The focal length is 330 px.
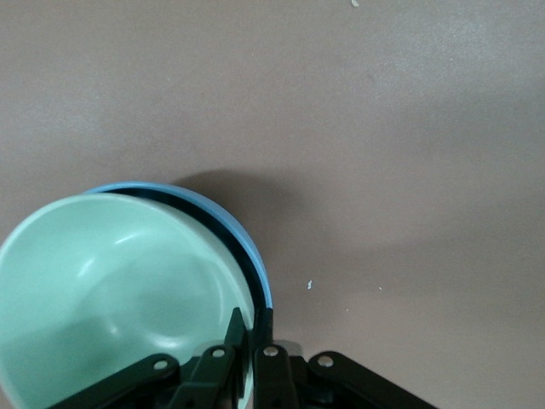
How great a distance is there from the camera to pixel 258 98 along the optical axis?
0.19 meters

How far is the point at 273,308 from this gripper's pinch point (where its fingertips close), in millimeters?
61

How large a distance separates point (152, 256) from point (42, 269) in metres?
0.05

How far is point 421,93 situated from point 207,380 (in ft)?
0.58

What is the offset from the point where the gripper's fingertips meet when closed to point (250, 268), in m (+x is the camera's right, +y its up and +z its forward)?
(-0.002, 0.027, 0.007)

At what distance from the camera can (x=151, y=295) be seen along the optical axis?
18.9 centimetres

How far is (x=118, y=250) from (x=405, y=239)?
0.17 m

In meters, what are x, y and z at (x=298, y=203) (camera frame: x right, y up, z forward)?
(0.015, 0.002, 0.204)

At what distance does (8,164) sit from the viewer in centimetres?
21.8

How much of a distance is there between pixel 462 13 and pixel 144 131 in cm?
19.1

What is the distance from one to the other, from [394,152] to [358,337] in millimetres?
125

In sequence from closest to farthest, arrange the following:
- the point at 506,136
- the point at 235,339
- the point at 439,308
the point at 235,339 → the point at 506,136 → the point at 439,308

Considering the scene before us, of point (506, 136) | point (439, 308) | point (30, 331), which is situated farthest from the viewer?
point (439, 308)

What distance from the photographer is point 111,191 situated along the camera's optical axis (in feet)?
0.61

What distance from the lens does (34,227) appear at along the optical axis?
0.464ft

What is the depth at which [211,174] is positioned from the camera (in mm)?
206

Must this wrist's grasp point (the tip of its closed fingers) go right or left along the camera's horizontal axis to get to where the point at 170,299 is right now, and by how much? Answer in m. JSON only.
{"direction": "left", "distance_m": 0.049}

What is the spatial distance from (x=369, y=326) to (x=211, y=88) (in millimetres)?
182

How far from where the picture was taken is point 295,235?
8.25 inches

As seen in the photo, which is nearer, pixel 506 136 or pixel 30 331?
pixel 30 331

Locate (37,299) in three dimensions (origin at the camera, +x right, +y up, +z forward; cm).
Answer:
(-11.5, -4.5, 15.8)

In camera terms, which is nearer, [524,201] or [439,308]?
[524,201]

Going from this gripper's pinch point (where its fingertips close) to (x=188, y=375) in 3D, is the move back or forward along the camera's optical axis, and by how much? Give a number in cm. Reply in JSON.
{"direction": "back", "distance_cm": 5.2}

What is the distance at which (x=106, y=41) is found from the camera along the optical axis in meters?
0.19

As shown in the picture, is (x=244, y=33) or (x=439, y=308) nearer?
(x=244, y=33)

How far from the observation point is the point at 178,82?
0.639 feet

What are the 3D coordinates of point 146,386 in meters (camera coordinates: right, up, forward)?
(-0.039, -0.055, 0.100)
